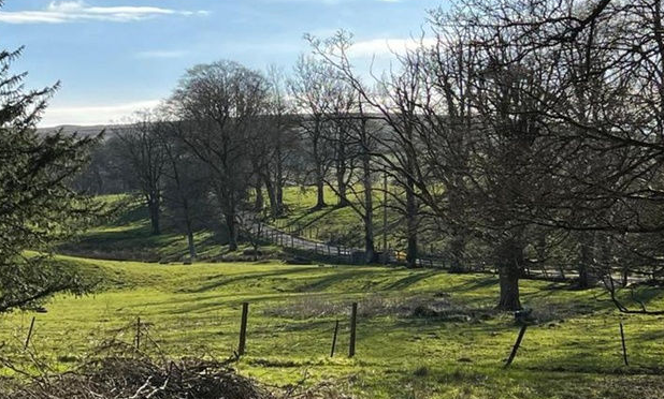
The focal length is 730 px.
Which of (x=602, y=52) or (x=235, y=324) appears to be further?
(x=235, y=324)

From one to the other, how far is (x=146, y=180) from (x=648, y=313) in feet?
207

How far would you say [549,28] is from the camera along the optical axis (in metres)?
6.90

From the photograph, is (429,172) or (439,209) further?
(429,172)

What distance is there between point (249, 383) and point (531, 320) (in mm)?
18874

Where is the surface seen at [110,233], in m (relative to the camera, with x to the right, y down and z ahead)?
(-21.95, 3.35, 71.67)

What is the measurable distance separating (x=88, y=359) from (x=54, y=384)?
143 centimetres

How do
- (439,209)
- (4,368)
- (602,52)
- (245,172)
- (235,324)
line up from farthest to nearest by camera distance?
(245,172), (235,324), (439,209), (4,368), (602,52)

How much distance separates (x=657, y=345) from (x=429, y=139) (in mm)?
8162

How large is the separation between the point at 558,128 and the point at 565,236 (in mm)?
1518

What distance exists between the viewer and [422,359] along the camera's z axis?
17541 millimetres

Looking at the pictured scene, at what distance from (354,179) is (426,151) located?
5250cm

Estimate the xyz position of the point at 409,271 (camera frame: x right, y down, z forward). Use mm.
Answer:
(4761, 4437, 45111)

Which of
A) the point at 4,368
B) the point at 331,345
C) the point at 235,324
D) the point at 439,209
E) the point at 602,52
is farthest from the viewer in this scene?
the point at 235,324

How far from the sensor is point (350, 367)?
51.9ft

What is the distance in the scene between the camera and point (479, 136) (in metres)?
10.6

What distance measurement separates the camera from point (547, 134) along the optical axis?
7.10 metres

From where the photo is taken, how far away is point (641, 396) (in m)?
12.4

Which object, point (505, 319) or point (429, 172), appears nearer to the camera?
point (429, 172)

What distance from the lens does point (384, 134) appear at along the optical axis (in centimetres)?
4460

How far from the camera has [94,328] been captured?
23.3 meters

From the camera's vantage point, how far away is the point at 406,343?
20.6 m

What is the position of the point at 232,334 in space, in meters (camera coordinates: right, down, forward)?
(-2.98, 4.04, 21.92)
